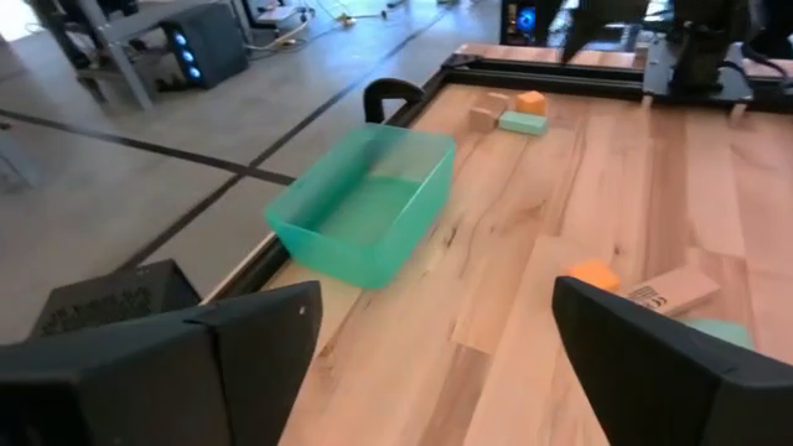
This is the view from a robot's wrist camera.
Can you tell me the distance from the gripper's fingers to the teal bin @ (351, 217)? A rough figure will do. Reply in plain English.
354 mm from the fingertips.
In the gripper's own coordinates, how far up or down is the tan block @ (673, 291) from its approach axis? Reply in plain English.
The gripper should go 107 mm down.
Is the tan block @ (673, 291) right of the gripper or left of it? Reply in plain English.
Should be right.
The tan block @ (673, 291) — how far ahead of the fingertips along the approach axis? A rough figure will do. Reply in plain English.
195 mm forward.
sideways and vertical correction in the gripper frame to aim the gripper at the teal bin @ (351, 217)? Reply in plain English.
Go 67 mm left and 90 mm down.
